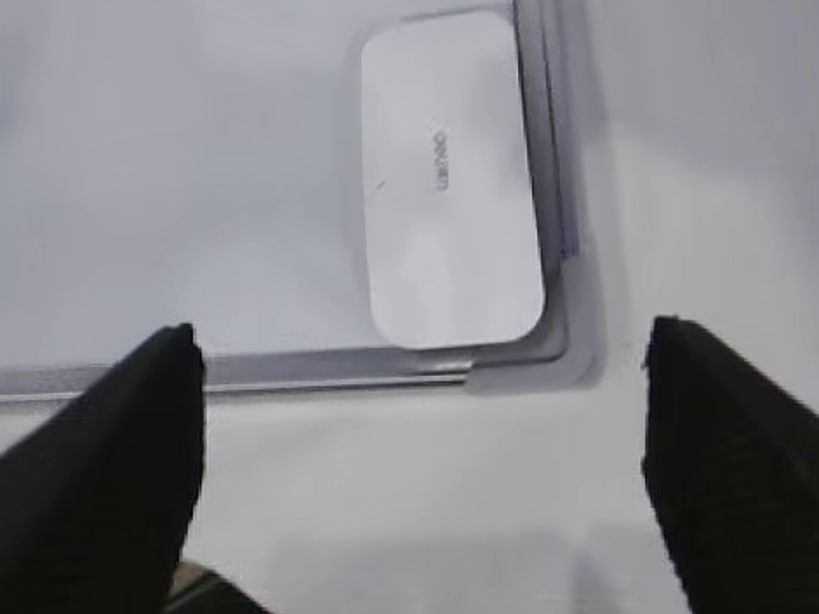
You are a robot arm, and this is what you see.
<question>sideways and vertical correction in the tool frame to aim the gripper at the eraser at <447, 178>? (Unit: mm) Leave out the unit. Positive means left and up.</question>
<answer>(-13, -48)</answer>
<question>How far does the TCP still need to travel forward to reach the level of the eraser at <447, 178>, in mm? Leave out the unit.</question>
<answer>182</answer>
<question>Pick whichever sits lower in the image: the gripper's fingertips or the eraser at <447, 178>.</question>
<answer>the gripper's fingertips</answer>
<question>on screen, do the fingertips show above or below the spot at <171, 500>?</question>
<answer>above</answer>
